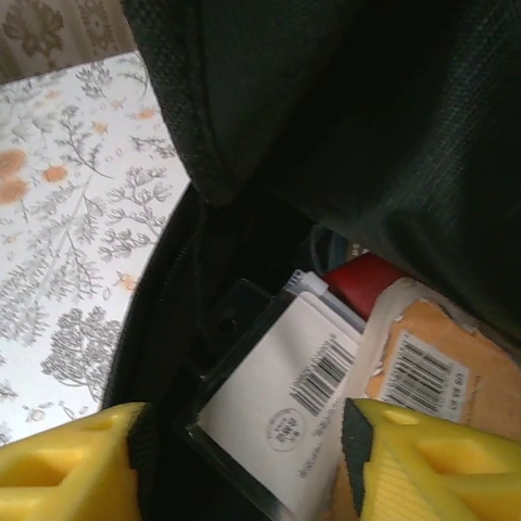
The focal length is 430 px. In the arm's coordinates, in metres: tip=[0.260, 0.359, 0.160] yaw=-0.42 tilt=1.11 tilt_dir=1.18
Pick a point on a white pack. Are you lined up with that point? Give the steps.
White pack: pixel (286, 402)
Going straight down, the gripper lands at: (262, 488)
Error right in the image ≈ 0.010 m
Error up in the image ≈ 0.030 m
Image right, in the arm's axes = (cos(yaw), sin(yaw)) = (cos(-0.42), sin(-0.42)) = (0.913, -0.408)
Image up, in the arm's axes = (-sin(yaw), cos(yaw)) = (0.408, 0.913)
Move = error right · image right + error up · image up = 0.010 · (0.913, -0.408) + 0.030 · (0.408, 0.913) = (0.021, 0.023) m
New position = tip + move = (0.260, 0.359) + (0.021, 0.023) = (0.281, 0.382) m
Distance to move = √(0.021² + 0.023²) = 0.031 m
Lined up (within 0.02 m)? 0.031 ≥ 0.02, so no
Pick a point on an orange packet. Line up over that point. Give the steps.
Orange packet: pixel (480, 380)
Going straight down, the gripper lands at: (262, 488)
Error right in the image ≈ 0.084 m
Error up in the image ≈ 0.032 m
Image right, in the arm's axes = (cos(yaw), sin(yaw)) = (cos(-0.42), sin(-0.42)) = (0.913, -0.408)
Image up, in the arm's axes = (-sin(yaw), cos(yaw)) = (0.408, 0.913)
Move = error right · image right + error up · image up = 0.084 · (0.913, -0.408) + 0.032 · (0.408, 0.913) = (0.090, -0.005) m
New position = tip + move = (0.260, 0.359) + (0.090, -0.005) = (0.350, 0.354) m
Distance to move = √(0.090² + (-0.005)²) = 0.090 m
Lined up to begin with (within 0.02 m)? 0.090 ≥ 0.02, so no
